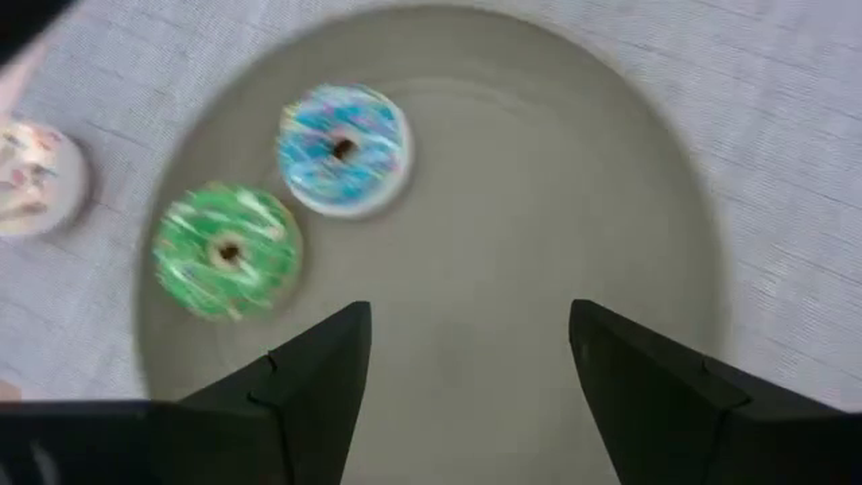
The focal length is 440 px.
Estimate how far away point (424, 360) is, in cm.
16.0
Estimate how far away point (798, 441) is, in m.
0.05
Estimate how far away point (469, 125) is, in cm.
16.6
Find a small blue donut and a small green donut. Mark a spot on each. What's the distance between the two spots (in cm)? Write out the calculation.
Small blue donut: at (345, 136), depth ~ 15.7 cm
Small green donut: at (229, 240), depth ~ 15.4 cm
Gap in the image plane ~ 5.5 cm
Depth gap = 15.7 - 15.4 = 0.3 cm
Distance = sqrt(gap in the image plane**2 + depth gap**2) = sqrt(5.5**2 + 0.3**2) = 5.5 cm
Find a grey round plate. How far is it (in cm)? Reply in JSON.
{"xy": [548, 214], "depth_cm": 16.0}
